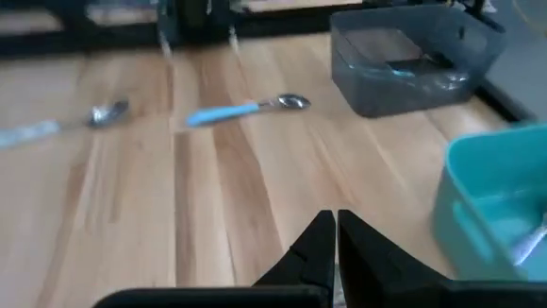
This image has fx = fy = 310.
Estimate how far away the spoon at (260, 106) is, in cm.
39.5
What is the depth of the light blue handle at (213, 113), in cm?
38.4
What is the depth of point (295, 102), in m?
0.402
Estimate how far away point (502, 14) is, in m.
2.834
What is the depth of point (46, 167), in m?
0.315
